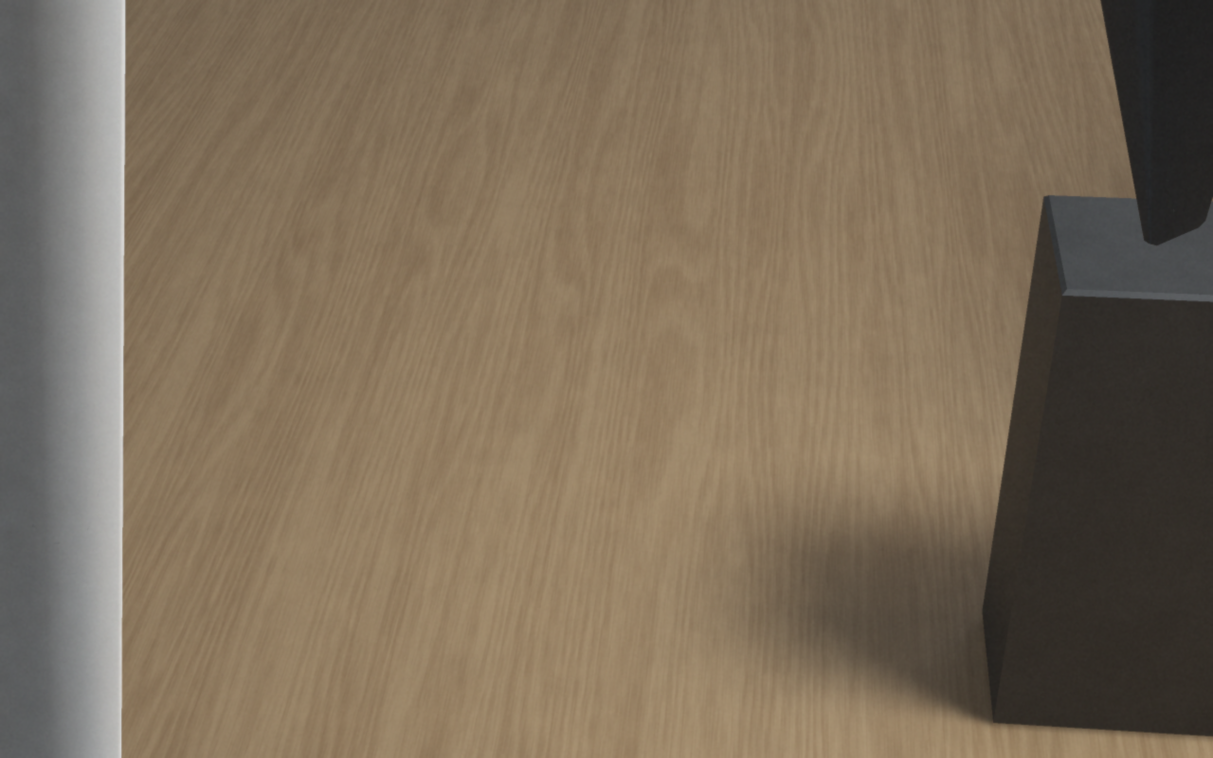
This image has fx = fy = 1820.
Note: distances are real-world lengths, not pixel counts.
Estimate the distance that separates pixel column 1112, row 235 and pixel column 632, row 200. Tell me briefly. Best guess: 1.17 metres.
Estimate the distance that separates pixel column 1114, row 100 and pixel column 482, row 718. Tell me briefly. Best guess: 1.62 metres.
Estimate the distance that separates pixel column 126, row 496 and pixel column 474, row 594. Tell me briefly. Best guess: 0.46 metres.
